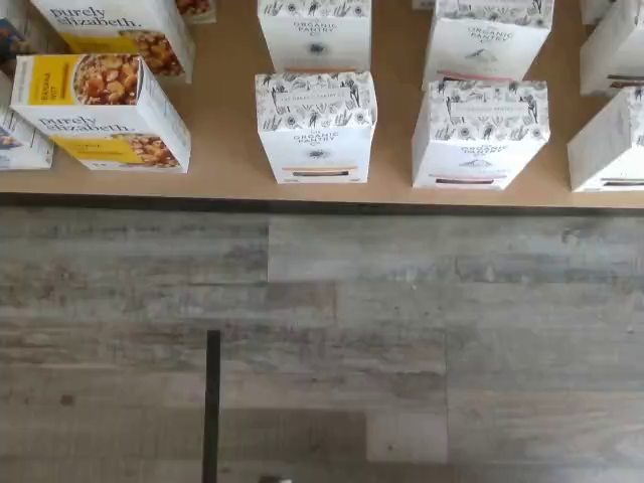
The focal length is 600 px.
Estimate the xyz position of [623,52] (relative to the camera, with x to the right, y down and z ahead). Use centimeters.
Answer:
(33.5, -22.8, 69.9)

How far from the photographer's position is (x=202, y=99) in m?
0.826

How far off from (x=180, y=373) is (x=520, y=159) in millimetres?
515

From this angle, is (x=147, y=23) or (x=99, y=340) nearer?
(x=147, y=23)

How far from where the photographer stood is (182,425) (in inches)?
31.94

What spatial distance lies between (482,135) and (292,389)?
417mm

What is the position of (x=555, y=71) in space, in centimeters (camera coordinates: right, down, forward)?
(30.4, -24.4, 82.5)

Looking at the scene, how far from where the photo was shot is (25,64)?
622mm

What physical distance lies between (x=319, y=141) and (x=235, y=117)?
0.213 meters

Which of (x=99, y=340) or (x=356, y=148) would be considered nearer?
(x=356, y=148)

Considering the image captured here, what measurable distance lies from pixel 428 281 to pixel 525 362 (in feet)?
0.547

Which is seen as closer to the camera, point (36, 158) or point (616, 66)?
point (616, 66)

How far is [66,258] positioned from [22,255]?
0.210 ft

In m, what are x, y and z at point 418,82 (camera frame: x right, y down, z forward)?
(0.119, -0.232, 0.827)

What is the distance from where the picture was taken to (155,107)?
66.1cm

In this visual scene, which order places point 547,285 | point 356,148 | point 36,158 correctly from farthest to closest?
point 547,285 → point 36,158 → point 356,148

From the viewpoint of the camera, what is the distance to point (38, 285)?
2.814ft

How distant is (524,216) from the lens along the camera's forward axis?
0.853 m

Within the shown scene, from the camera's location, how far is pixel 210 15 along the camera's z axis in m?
0.844

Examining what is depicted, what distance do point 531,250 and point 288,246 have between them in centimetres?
34.0

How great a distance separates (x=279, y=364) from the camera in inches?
32.44

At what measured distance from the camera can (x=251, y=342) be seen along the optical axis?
831mm

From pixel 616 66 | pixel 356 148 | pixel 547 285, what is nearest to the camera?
pixel 356 148
